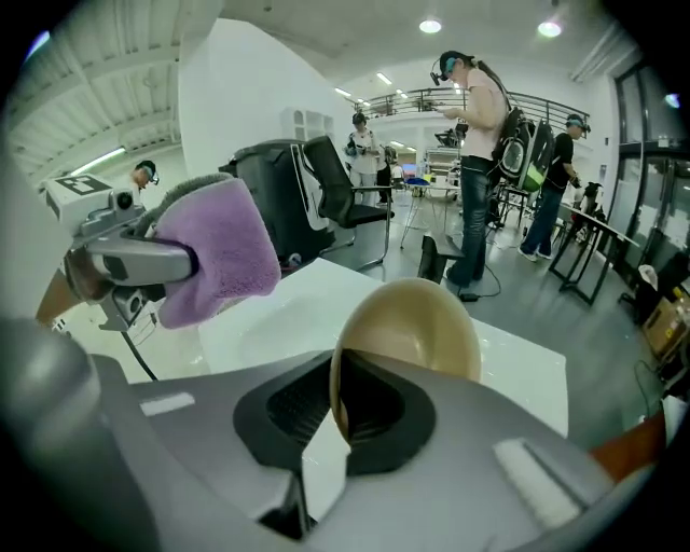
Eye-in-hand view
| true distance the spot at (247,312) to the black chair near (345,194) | 95.6 cm |
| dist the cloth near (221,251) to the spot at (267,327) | 29.7 cm |
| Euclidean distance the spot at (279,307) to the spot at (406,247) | 162.5 cm |
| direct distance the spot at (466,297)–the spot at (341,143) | 349.3 cm |
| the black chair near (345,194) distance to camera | 105.2 cm |
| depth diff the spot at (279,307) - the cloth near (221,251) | 28.9 cm |
